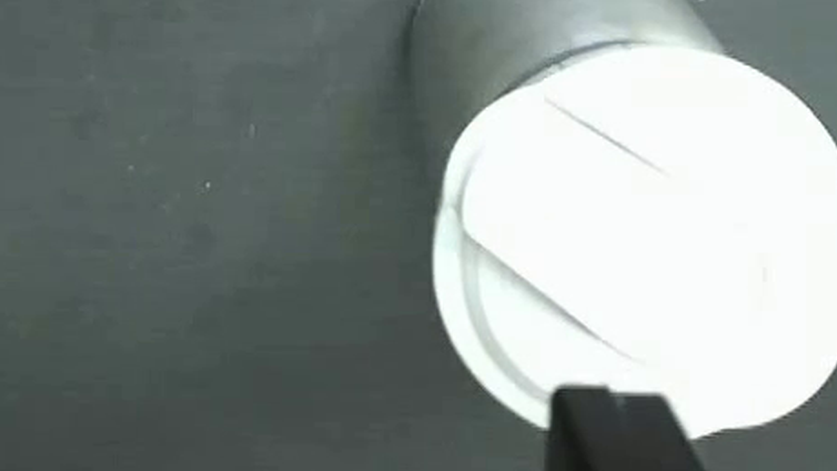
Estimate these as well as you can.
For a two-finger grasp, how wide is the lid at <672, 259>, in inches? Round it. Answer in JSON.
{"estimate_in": 3}
